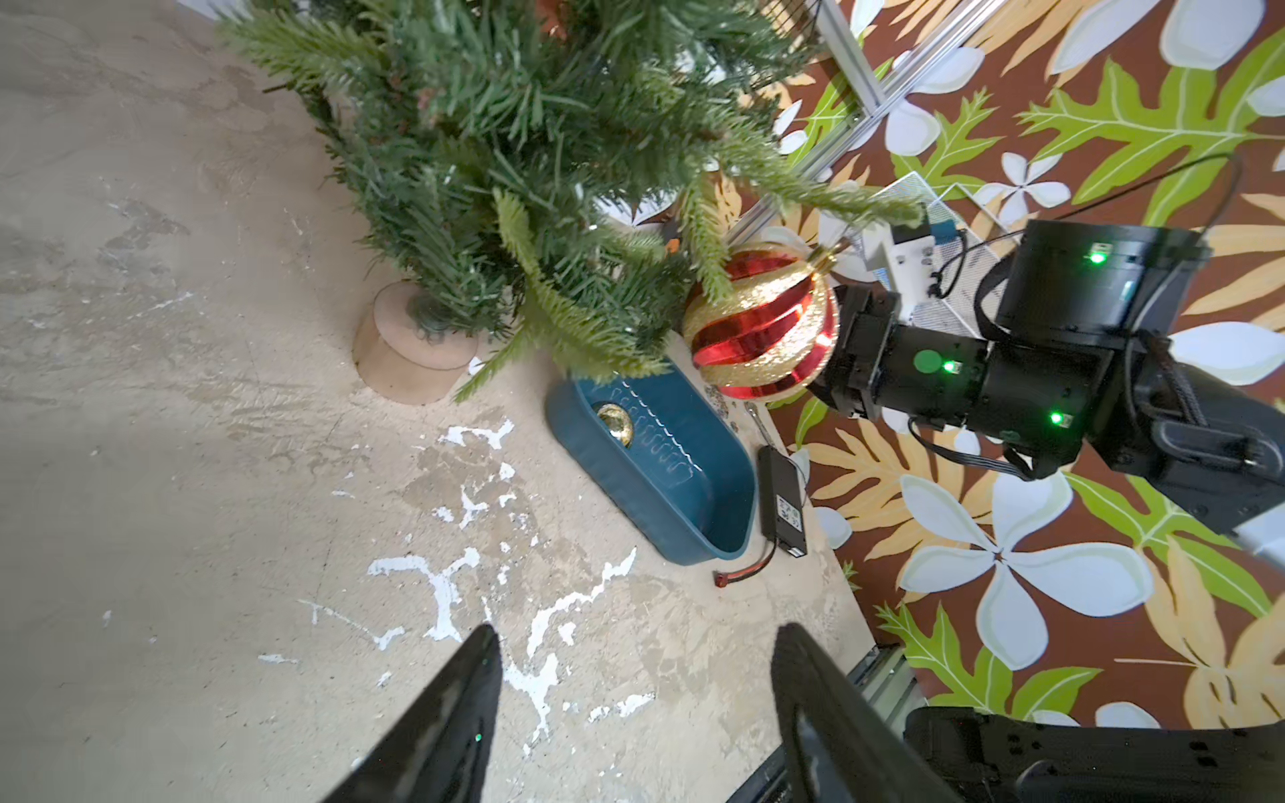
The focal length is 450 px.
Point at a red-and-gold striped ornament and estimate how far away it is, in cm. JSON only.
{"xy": [760, 338], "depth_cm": 20.5}
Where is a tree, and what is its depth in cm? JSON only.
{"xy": [502, 124], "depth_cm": 15.8}
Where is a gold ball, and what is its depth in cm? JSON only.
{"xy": [613, 413], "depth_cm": 42.8}
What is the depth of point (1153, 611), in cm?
52.0
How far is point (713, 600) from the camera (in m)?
0.471
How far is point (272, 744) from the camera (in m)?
0.216
